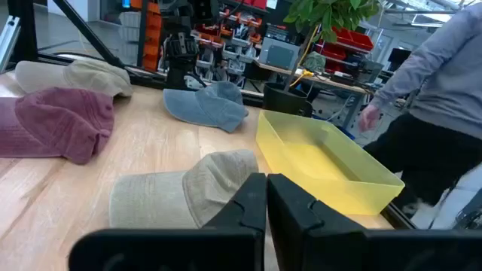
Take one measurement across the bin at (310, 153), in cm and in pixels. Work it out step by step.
Actual span ~ 27.5 cm
Edges: (258, 122), (390, 200)
Span in the image = sqrt((390 - 258)**2 + (200 - 122)**2) = 153 px
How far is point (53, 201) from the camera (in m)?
0.270
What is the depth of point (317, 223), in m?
0.061
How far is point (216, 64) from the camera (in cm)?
241.2
